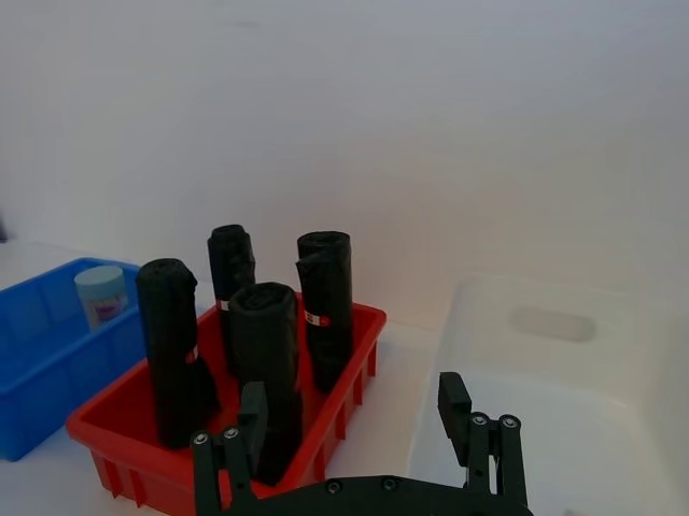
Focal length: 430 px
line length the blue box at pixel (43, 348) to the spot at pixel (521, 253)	21.8 inches
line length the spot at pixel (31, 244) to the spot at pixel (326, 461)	28.9 inches
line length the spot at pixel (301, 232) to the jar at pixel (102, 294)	9.6 inches
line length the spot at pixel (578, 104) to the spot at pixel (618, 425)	11.5 inches
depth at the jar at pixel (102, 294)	18.6 inches
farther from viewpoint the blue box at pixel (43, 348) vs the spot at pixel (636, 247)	The blue box at pixel (43, 348)
